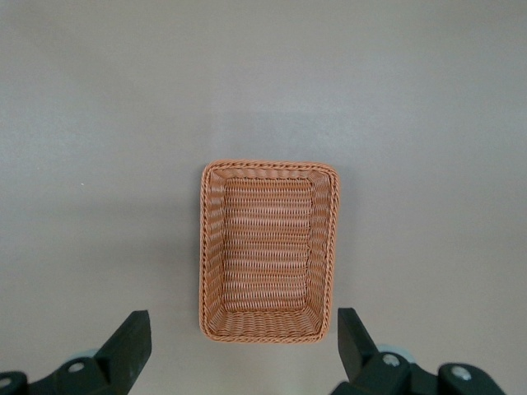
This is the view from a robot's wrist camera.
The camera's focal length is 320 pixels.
How wide is the basket near 269,211 from the gripper's point of view? In centimetres, please. Leave out the unit. 24.1
Guess how far the basket near 269,211 is from the lens. In centimetres, please. Leave out the unit. 62.6
